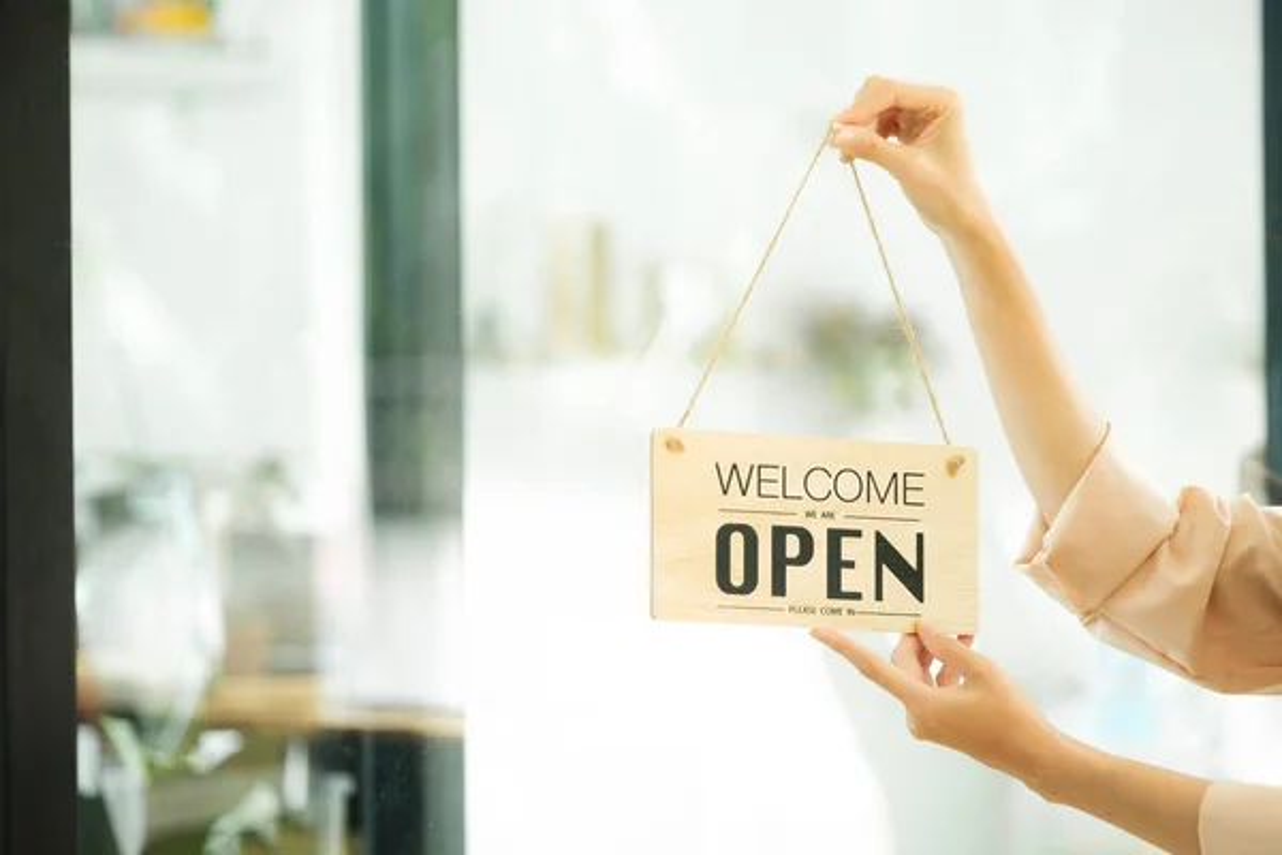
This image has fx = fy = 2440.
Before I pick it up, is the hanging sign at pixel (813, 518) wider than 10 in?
no
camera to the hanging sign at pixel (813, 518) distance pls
I'd estimate 162.3 cm.
